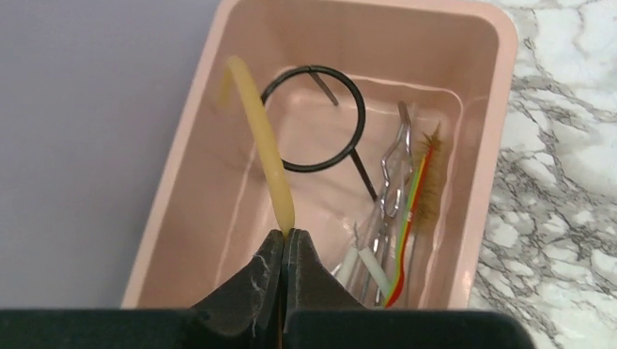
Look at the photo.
### From this vantage point, how far off is pixel column 197, row 95? Answer in metres. Reply in plain English.
The depth is 0.297 m.

### How far away does pixel column 444, row 119 sit from the point where this was shot? Answer in metres. Reply in plain English.
Pixel column 444, row 119 sits about 0.377 m away.

### Check which of pixel column 426, row 69 and pixel column 211, row 306 is farther from the camera. Reply in plain English.
It's pixel column 426, row 69.

### Give me the range from the camera to pixel column 103, row 47. Answer in metres. Reply in plain English.
The camera is 0.329 m from pixel column 103, row 47.

### Which has more distance from the camera: pixel column 486, row 69 or pixel column 84, row 99? Reply in plain English.
Pixel column 84, row 99.

